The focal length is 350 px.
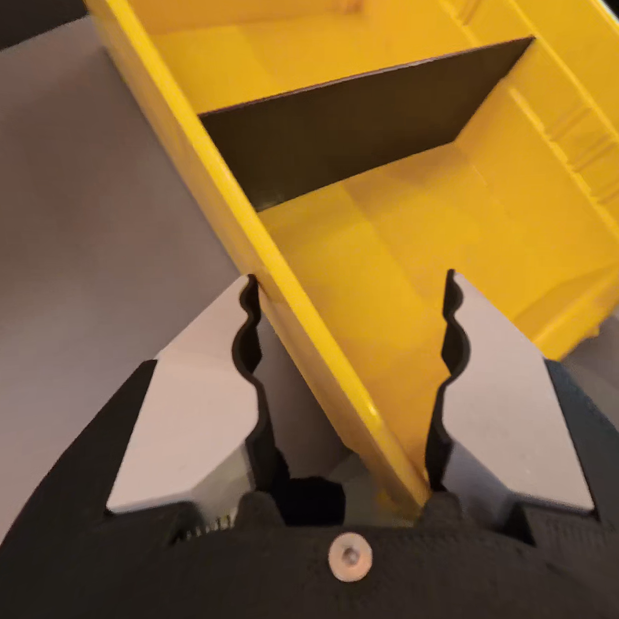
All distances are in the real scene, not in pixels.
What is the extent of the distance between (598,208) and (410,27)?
6.74 inches

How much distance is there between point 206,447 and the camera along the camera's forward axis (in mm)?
71

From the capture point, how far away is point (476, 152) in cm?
23.1

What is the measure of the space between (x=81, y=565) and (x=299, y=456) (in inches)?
4.79

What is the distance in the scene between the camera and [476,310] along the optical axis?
10.2cm

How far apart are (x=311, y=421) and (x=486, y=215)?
174 millimetres

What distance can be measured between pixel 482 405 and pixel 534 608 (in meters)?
0.037

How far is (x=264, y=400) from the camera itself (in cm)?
8.0

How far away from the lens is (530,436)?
6.5 cm

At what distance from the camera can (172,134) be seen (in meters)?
0.137

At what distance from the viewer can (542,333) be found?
0.158 metres

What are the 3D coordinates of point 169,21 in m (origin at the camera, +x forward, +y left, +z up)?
(0.217, 0.078, 0.165)

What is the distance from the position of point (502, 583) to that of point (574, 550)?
0.015 metres

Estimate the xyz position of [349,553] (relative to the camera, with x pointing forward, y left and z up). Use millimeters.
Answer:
(51, -6, -35)

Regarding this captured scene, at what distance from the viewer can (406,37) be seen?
0.787ft

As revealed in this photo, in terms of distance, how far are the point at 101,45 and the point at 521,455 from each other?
286 millimetres

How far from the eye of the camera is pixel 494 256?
0.218 m

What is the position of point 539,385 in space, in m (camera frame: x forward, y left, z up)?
(0.075, -0.053, -0.018)
